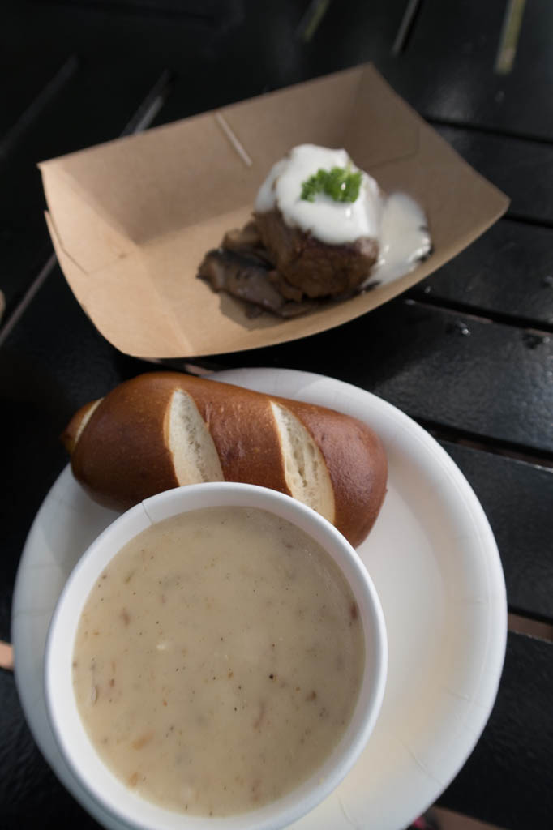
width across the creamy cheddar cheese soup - 8.6 cm
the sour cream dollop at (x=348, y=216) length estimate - 7.8 cm
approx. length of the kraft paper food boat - 18.3 cm
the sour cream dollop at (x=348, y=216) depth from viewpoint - 32.9 cm
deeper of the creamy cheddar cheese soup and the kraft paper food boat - the kraft paper food boat
